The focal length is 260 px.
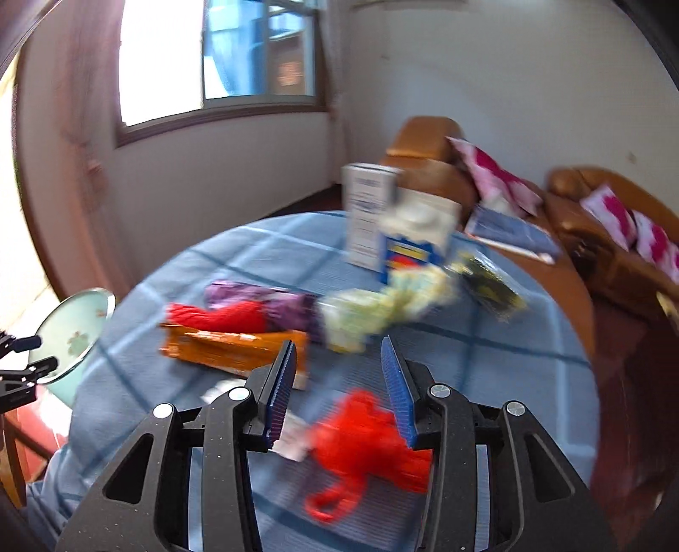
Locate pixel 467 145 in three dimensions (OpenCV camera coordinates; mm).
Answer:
(667, -678, 1084)

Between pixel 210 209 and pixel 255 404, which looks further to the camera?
pixel 210 209

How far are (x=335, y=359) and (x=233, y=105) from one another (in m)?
1.751

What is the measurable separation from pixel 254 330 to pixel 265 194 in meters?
1.778

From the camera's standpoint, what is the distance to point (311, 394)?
0.649 feet

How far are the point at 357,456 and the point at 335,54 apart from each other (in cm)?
264.0

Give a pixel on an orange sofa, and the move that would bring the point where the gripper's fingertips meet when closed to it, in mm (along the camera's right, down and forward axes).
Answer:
(429, 170), offset (396, -496, 869)

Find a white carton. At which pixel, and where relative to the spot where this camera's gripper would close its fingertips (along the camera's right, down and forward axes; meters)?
(367, 217), offset (0.037, -0.110, 0.178)

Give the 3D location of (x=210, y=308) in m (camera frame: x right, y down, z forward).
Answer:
(-0.132, 0.031, 0.252)

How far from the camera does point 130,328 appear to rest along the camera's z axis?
0.238 metres

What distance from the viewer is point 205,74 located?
1.071 meters

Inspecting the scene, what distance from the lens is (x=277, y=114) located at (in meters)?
1.626

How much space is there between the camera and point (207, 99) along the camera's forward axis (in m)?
1.157

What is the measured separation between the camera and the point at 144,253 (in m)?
1.119

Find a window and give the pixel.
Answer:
[217, 60]

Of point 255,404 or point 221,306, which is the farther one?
point 221,306

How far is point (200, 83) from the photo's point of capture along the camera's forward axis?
1.067m

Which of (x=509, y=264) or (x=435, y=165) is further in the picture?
(x=435, y=165)

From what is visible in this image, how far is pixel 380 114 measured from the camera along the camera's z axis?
2152 millimetres

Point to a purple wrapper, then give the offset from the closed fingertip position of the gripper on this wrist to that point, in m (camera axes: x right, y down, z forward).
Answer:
(288,307), offset (-0.043, -0.011, 0.101)

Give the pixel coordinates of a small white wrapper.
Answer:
[293, 442]

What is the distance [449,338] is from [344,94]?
8.296 feet

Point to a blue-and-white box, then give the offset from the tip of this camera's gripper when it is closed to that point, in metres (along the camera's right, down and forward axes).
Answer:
(412,251), offset (0.083, -0.067, 0.149)
